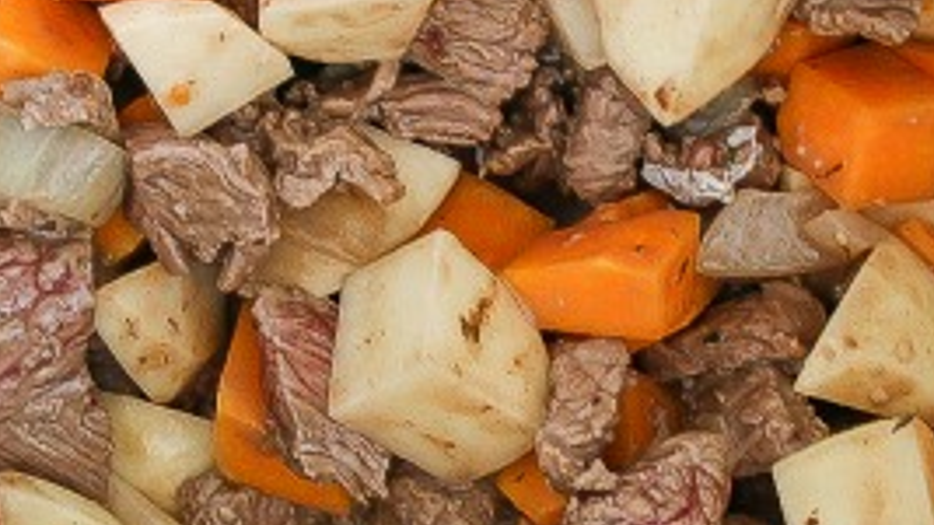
[request] How far does the orange carrot chunk seen at (613, 274) lie from the point of view of this shot? In centimetres, please. Tell me briefly.
[reply] Roughly 38 centimeters.
[request] What's the distance between the orange carrot chunk seen at (613, 274) and the beef chunk seen at (15, 355)? In centimetres, please. Tell me briefly.
[reply] I get 8 centimeters.
[request] Tell me the distance from the viewpoint to the beef chunk seen at (15, 355). In centimetres, please. Tell me briefly.
[reply] The beef chunk seen at (15, 355) sits about 38 centimeters away.
[request] Estimate the distance from the camera to the spot at (460, 26). In centimetres, please. Tell me briefly.
[reply] Close to 39 centimeters.
